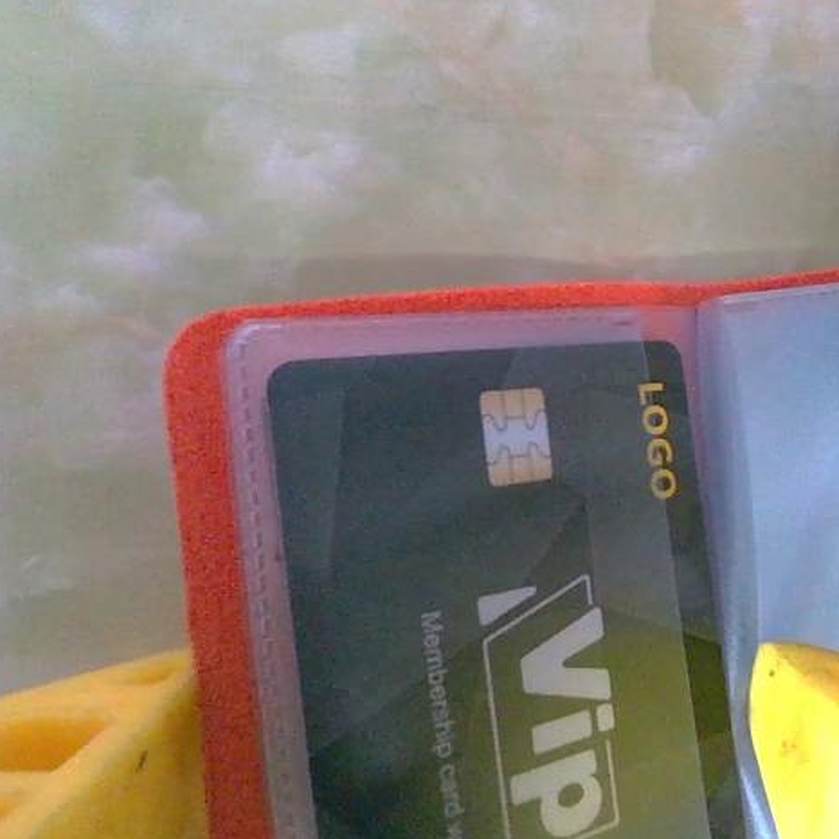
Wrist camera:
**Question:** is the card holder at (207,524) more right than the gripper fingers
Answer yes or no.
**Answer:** No.

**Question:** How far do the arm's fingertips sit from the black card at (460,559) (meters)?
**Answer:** 0.02 m.

